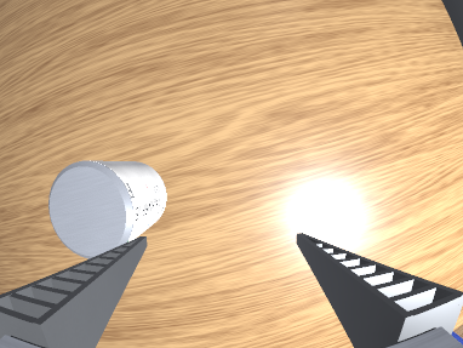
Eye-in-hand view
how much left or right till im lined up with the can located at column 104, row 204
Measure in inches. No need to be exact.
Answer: left 3
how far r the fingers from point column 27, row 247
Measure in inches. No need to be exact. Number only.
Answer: 12
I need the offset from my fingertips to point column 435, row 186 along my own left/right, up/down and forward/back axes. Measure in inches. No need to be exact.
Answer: right 11 / up 0 / forward 5
